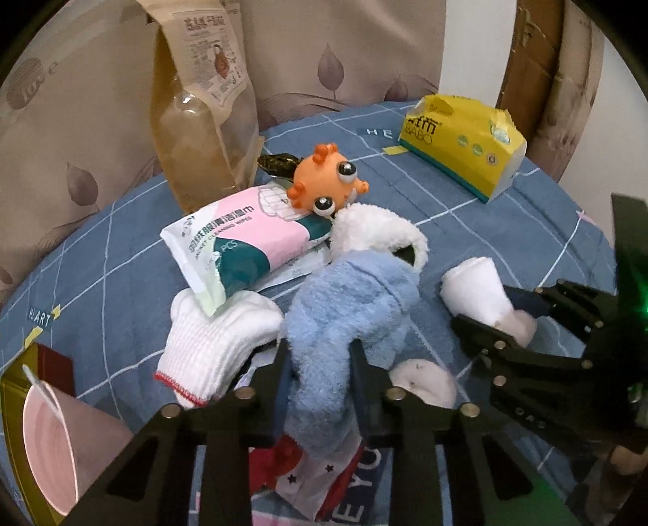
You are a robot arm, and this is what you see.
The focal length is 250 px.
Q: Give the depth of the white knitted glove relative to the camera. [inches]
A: 4.9 inches.
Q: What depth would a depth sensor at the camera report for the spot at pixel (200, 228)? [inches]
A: 6.2 inches.
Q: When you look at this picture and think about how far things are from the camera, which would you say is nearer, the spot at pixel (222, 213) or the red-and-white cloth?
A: The red-and-white cloth.
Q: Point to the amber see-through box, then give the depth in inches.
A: No amber see-through box in view.
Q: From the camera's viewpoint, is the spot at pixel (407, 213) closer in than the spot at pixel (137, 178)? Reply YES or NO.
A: YES.
